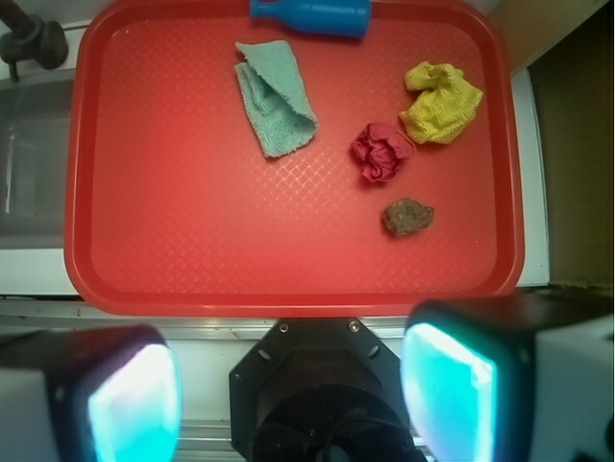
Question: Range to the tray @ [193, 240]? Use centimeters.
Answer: Its depth is about 28 cm.

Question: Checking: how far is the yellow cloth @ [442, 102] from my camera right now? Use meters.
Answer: Roughly 0.26 m.

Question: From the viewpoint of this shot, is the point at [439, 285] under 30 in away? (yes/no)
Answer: Yes

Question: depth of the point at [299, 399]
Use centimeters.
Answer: About 18 cm from the camera.

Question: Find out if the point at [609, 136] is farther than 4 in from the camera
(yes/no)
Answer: Yes

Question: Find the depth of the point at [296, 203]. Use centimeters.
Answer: The depth is 29 cm.

